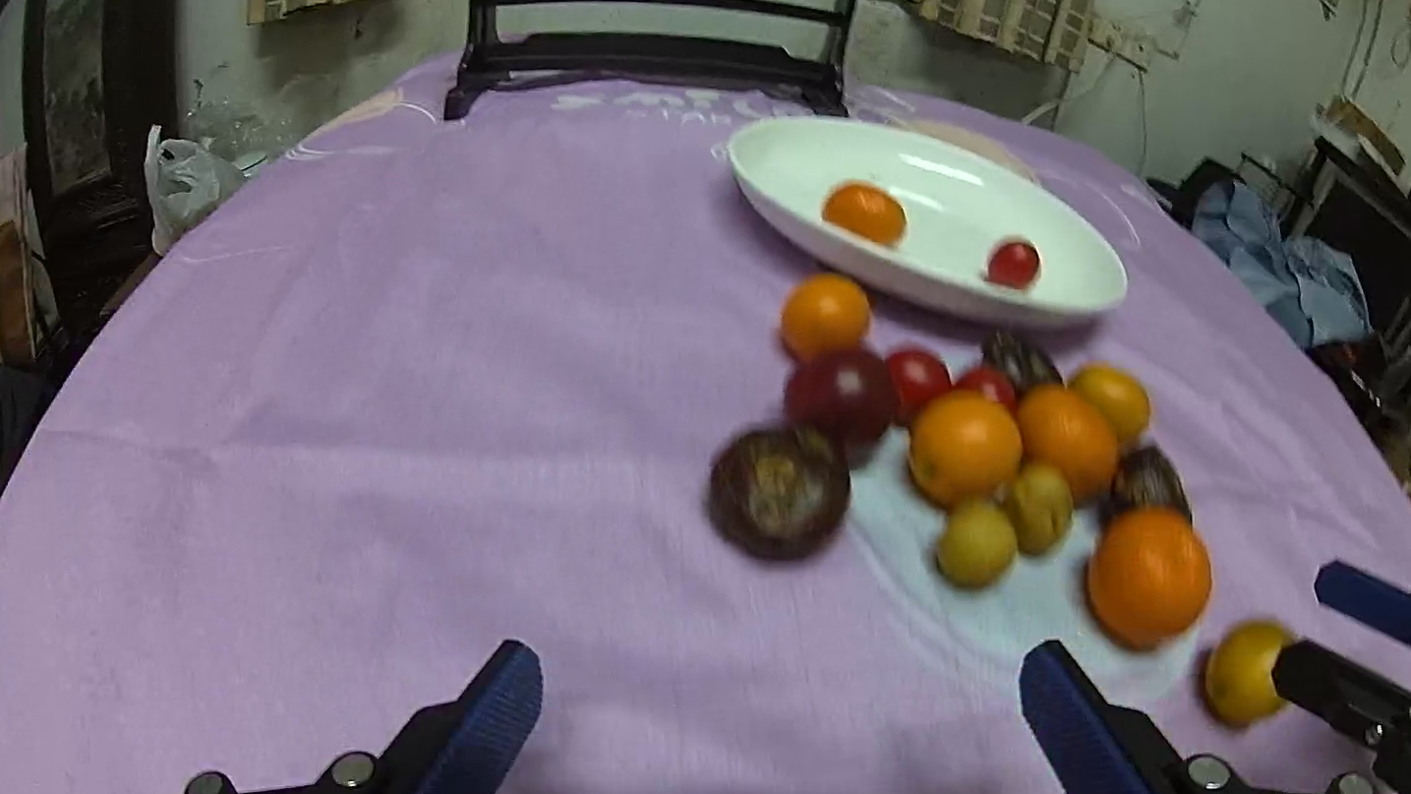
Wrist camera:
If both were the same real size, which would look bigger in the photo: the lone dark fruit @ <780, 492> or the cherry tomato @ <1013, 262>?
the lone dark fruit
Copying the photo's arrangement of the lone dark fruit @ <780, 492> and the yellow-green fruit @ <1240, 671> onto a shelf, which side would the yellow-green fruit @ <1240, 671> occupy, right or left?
right
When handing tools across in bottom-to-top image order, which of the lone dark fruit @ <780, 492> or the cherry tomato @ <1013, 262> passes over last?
the cherry tomato
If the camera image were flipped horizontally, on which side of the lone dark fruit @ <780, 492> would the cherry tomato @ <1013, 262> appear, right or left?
left
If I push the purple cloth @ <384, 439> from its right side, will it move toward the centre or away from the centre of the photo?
away from the centre
